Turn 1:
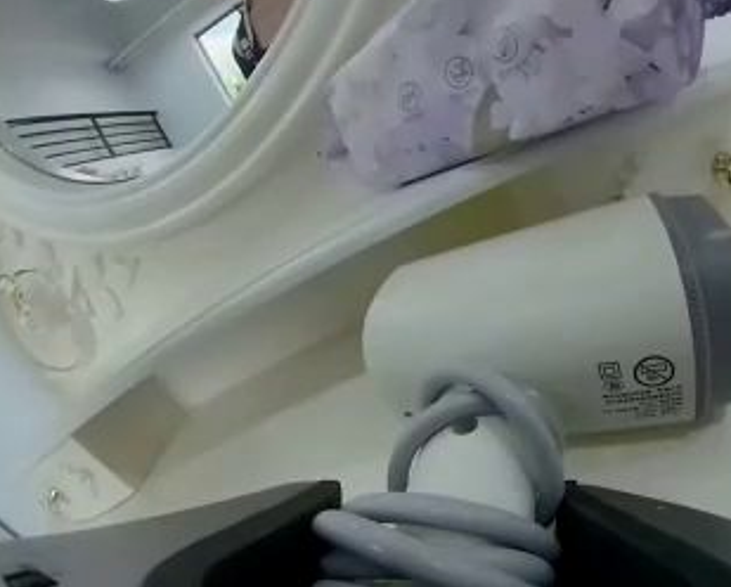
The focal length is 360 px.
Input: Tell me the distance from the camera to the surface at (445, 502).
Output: approx. 6.5 cm
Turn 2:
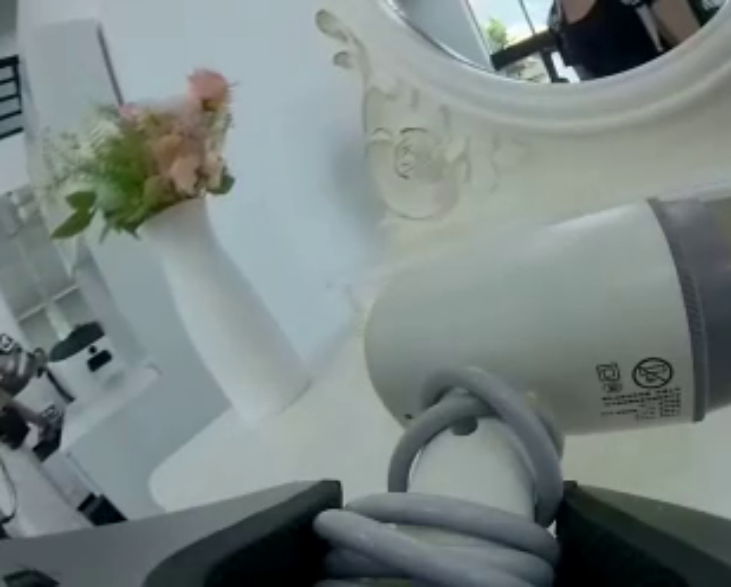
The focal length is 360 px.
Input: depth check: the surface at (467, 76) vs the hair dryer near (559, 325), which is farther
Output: the surface at (467, 76)
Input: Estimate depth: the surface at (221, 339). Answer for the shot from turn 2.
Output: approx. 36.5 cm
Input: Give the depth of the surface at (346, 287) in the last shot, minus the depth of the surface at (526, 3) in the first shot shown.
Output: 36.4 cm
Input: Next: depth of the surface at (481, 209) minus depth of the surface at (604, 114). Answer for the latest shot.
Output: approx. 14.4 cm
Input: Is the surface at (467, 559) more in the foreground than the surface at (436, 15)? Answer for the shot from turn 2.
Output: yes
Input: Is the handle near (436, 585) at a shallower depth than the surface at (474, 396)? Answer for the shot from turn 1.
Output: yes
